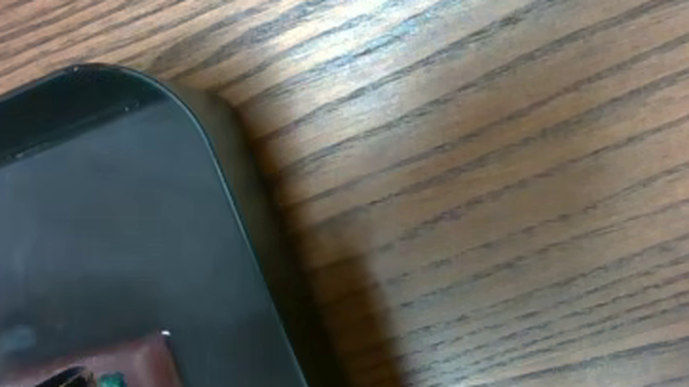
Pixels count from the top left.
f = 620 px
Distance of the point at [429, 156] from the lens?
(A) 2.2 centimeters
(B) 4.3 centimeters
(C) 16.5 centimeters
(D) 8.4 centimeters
(C)
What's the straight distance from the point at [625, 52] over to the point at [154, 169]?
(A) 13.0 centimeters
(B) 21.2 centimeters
(A)
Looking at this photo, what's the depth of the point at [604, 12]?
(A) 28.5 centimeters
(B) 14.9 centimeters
(B)
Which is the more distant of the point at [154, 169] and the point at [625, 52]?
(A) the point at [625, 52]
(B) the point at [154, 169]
(B)
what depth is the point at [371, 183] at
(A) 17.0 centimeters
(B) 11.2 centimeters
(A)
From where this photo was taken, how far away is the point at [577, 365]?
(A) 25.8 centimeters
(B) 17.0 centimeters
(B)
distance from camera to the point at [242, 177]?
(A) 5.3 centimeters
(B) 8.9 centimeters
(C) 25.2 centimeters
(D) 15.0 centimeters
(D)
